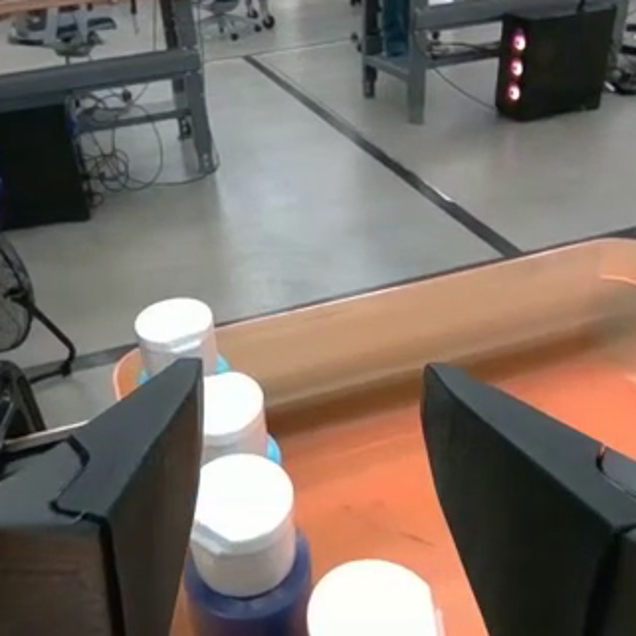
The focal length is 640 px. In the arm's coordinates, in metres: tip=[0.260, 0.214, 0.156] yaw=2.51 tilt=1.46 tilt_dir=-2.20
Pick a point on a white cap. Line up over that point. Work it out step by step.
White cap: pixel (371, 605)
Spot straight below the gripper: (303, 593)
Offset right in the image ≈ 0.014 m
Offset up in the image ≈ -0.004 m
Image right, in the arm's axes = (cos(yaw), sin(yaw)) = (cos(2.51), sin(2.51)) = (-0.807, 0.590)
Image up, in the arm's axes = (-sin(yaw), cos(yaw)) = (-0.590, -0.807)
Move = offset right · image right + offset up · image up = 0.014 · (-0.807, 0.590) + (-0.004) · (-0.590, -0.807) = (-0.009, 0.011) m
Target = tip + move = (0.260, 0.214) + (-0.009, 0.011) = (0.251, 0.225) m
Distance to move = √((-0.009)² + 0.011²) = 0.014 m
Lined up before the move (within 0.02 m)? 0.014 < 0.02, so yes
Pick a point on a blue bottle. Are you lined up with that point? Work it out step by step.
Blue bottle: pixel (244, 557)
Spot straight below the gripper: (303, 593)
Offset right in the image ≈ -0.012 m
Offset up in the image ≈ 0.015 m
Image right, in the arm's axes = (cos(yaw), sin(yaw)) = (cos(2.51), sin(2.51)) = (-0.807, 0.590)
Image up, in the arm's axes = (-sin(yaw), cos(yaw)) = (-0.590, -0.807)
Move = offset right · image right + offset up · image up = -0.012 · (-0.807, 0.590) + 0.015 · (-0.590, -0.807) = (0.001, -0.019) m
Target = tip + move = (0.260, 0.214) + (0.001, -0.019) = (0.261, 0.195) m
Distance to move = √(0.001² + (-0.019)²) = 0.019 m
Lined up (within 0.02 m)? 0.019 < 0.02, so yes
